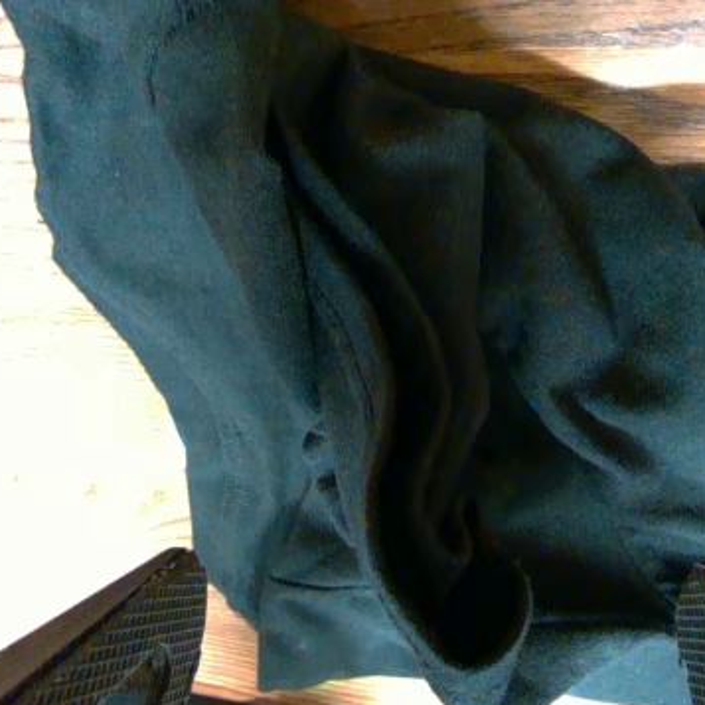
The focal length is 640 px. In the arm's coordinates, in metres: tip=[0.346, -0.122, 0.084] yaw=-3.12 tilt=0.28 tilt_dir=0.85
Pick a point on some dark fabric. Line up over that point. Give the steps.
Dark fabric: pixel (548, 366)
Spot straight below the gripper: (501, 325)
Error right in the picture: about 0.012 m
Error up in the picture: about -0.007 m
Picture right, in the arm's axes = (cos(yaw), sin(yaw)) = (cos(-3.12), sin(-3.12)) = (-1.000, -0.022)
Picture up, in the arm's axes = (-sin(yaw), cos(yaw)) = (0.022, -1.000)
Move = error right * picture right + error up * picture up = 0.012 * (-1.000, -0.022) + (-0.007) * (0.022, -1.000) = (-0.012, 0.007) m
New position = tip + move = (0.346, -0.122) + (-0.012, 0.007) = (0.334, -0.115) m
Length of the move = sqrt((-0.012)^2 + 0.007^2) = 0.014 m
Already lined up (within 0.02 m)? 0.014 < 0.02, so yes
